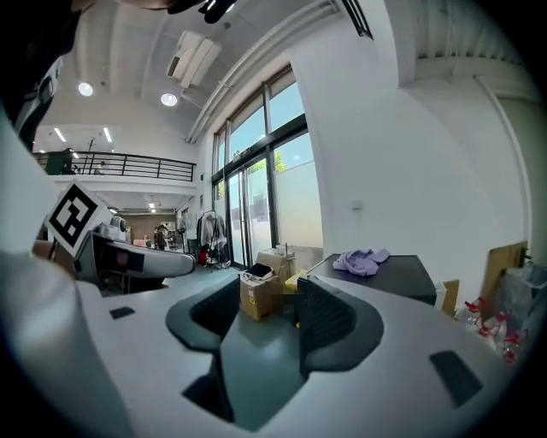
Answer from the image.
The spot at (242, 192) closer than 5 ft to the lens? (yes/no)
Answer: No.
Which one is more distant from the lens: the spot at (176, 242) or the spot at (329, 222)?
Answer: spot at (176, 242)
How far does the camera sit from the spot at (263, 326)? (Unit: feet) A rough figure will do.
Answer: 4
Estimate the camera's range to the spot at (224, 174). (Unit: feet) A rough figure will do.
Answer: 11
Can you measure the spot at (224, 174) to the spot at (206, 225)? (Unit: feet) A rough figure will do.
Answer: 5
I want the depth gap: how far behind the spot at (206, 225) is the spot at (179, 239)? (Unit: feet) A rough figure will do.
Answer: 3
